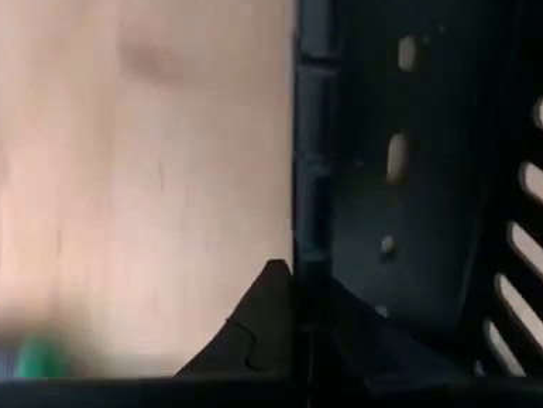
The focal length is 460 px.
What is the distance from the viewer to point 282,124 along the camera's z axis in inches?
4.39

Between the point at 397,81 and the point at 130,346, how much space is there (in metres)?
0.109

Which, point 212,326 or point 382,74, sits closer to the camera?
point 382,74

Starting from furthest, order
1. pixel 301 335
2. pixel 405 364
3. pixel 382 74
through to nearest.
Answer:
pixel 382 74 → pixel 301 335 → pixel 405 364

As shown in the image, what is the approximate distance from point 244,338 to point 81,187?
0.072 meters

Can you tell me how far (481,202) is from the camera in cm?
12.1

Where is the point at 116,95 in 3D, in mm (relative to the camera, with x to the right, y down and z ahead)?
(-37, -26, 108)

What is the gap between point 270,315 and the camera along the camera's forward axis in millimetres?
76

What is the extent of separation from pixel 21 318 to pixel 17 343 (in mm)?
11

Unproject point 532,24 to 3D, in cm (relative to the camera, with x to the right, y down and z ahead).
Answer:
(5.7, -4.0, 10.2)

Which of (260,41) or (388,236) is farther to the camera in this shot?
(388,236)

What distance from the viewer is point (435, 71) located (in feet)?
0.352

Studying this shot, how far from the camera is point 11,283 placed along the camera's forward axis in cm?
13.1

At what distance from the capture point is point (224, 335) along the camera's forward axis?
6.9 cm

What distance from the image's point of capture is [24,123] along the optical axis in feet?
0.362

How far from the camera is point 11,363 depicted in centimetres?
13.7

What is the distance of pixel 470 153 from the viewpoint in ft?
0.380

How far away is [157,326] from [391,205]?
7.8 cm

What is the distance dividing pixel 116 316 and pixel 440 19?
118 mm

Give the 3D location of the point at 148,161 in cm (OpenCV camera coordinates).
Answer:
(-3.1, -1.1, 11.5)

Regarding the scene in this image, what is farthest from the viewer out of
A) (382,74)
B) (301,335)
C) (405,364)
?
(382,74)

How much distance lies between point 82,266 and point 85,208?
0.062 ft
